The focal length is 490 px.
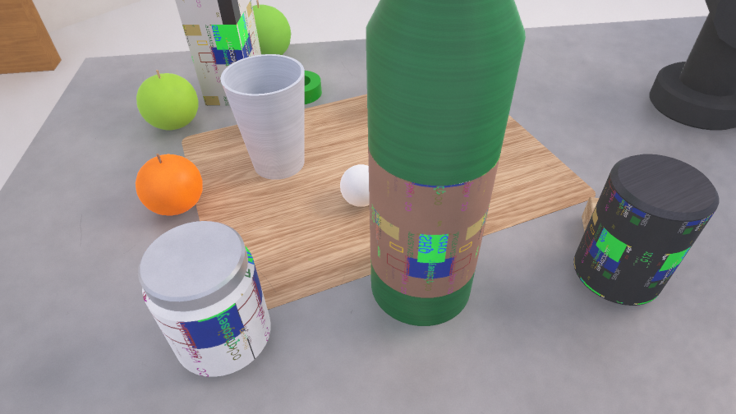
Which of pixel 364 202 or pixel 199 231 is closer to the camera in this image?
pixel 199 231

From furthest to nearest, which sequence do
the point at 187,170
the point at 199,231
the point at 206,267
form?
the point at 187,170 > the point at 199,231 > the point at 206,267

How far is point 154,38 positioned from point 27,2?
516mm

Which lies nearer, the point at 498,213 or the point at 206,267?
the point at 206,267

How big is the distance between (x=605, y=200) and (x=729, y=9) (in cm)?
30.8

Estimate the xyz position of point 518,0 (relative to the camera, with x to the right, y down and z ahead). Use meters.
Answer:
(0.814, -1.116, 2.623)

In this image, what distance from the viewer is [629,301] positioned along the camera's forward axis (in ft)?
1.328

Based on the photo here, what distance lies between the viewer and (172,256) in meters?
0.328

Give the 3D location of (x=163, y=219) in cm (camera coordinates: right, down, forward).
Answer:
(-20.9, 1.3, 49.7)

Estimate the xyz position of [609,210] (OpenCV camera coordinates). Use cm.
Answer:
(18.5, 0.3, 37.2)

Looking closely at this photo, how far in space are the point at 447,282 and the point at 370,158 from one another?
11.3cm

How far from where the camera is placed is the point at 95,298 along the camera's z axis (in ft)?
1.404

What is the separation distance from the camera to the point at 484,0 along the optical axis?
0.233 metres

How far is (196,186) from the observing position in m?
0.482

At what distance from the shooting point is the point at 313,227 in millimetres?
485

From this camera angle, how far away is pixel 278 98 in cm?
45.9

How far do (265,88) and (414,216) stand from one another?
289 millimetres

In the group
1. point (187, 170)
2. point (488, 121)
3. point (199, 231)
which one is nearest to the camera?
point (488, 121)

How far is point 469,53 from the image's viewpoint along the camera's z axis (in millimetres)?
238

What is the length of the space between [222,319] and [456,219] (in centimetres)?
16.9

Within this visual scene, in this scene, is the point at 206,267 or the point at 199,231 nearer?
the point at 206,267

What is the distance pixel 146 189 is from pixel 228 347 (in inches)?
7.81

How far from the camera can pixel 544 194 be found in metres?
0.513
